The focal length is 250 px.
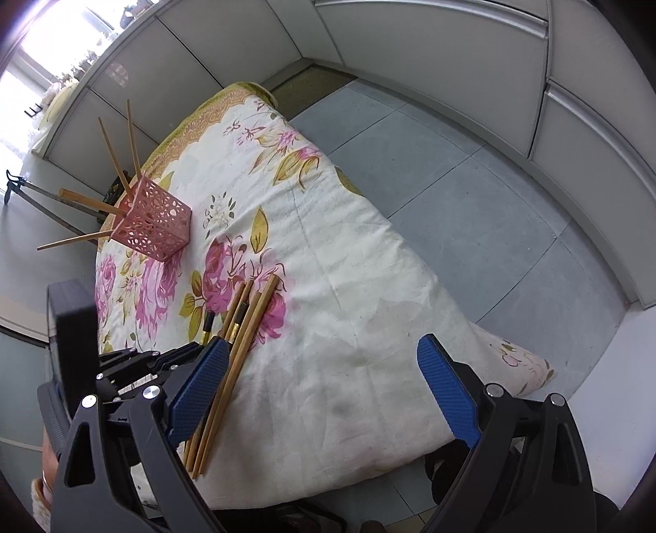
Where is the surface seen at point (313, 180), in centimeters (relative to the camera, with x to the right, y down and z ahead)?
(-1.0, -9.3, 24.8)

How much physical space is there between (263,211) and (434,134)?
1.907 ft

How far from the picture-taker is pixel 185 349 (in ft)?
0.659

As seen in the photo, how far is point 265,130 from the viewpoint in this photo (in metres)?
0.332

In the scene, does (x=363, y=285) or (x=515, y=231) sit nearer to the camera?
(x=363, y=285)

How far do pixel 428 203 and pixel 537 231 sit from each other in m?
0.268

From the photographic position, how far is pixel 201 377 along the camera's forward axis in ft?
0.274

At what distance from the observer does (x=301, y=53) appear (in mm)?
897

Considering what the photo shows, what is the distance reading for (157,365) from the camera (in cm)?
17.4

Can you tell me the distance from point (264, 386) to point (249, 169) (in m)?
0.260

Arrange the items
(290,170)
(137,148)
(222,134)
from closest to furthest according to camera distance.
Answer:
(290,170) < (222,134) < (137,148)

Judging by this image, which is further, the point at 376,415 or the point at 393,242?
the point at 393,242

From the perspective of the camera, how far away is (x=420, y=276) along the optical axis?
0.176 m

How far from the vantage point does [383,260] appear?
18.9cm

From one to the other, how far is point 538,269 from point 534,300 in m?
0.068

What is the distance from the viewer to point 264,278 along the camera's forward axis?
234 mm

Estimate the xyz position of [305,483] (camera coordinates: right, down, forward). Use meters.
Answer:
(-0.014, 0.171, 0.149)

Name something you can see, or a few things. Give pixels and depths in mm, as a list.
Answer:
- tabletop (369,328): 175 mm
